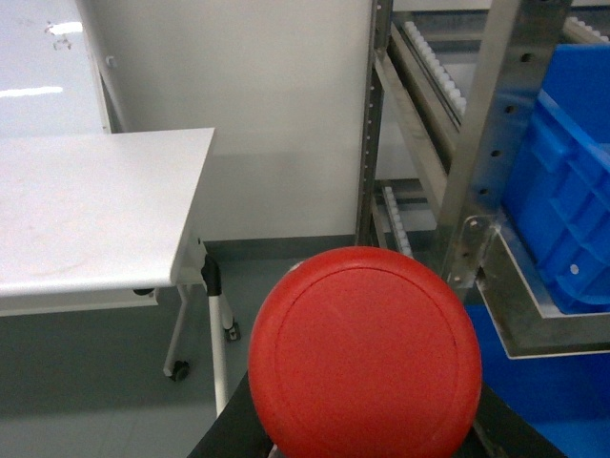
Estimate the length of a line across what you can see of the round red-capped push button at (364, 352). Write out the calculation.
Actual size ≈ 3.9 cm
Opposite edges: (250, 352), (478, 352)
Size in the image = 478 - 250 = 228 px
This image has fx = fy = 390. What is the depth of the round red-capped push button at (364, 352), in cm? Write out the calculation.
Distance = focal length * actual size / size in the image = 390 * 3.9 / 228 = 6.7 cm
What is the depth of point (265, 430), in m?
0.063
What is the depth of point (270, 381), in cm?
6.3
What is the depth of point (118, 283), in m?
0.527
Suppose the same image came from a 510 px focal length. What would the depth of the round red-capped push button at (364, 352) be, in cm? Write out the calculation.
Distance = focal length * actual size / size in the image = 510 * 3.9 / 228 = 8.7 cm
